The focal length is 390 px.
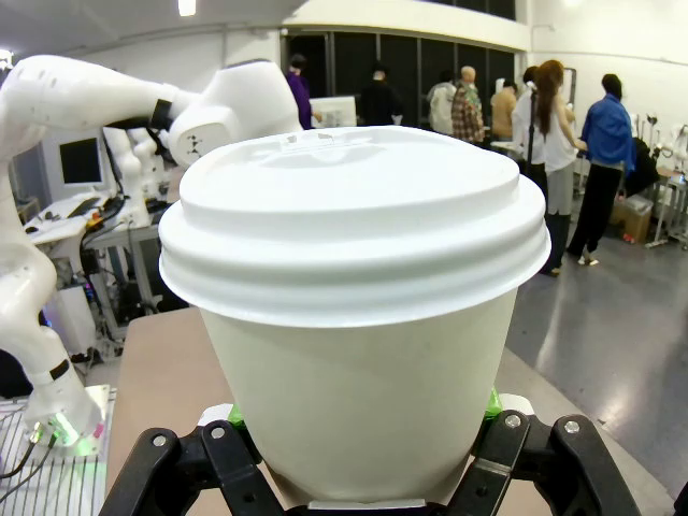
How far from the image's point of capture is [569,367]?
1.91 meters

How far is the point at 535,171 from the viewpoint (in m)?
2.68

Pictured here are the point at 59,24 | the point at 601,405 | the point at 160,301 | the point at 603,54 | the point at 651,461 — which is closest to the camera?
the point at 651,461

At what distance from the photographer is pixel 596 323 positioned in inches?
88.96

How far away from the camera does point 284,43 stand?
5.58m

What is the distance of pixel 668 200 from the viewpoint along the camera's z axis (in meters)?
3.47

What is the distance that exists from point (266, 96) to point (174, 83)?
5971 mm

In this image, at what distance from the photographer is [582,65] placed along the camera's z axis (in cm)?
489.3

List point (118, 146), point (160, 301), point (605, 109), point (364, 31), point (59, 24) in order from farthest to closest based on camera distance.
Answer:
point (364, 31), point (59, 24), point (605, 109), point (160, 301), point (118, 146)

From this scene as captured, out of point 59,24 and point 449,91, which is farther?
point 449,91

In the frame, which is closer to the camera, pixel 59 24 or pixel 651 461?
pixel 651 461

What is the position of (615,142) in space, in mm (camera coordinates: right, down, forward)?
(2172, -991, 2486)

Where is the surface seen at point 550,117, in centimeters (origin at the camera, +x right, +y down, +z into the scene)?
(150.5, -108.1, 243.1)

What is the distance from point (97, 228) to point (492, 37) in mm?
7277

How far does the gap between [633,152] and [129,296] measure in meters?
3.98

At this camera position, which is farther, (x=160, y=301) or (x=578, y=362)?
(x=160, y=301)

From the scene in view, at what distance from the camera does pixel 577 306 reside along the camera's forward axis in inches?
96.65

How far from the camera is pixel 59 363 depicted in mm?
628

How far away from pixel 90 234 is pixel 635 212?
5032 millimetres

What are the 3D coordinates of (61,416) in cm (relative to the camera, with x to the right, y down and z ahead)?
(-59.8, 31.8, 62.8)

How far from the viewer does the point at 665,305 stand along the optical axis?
7.665 feet

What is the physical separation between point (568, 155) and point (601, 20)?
156.86 inches

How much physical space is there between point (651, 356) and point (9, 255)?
2.94 metres
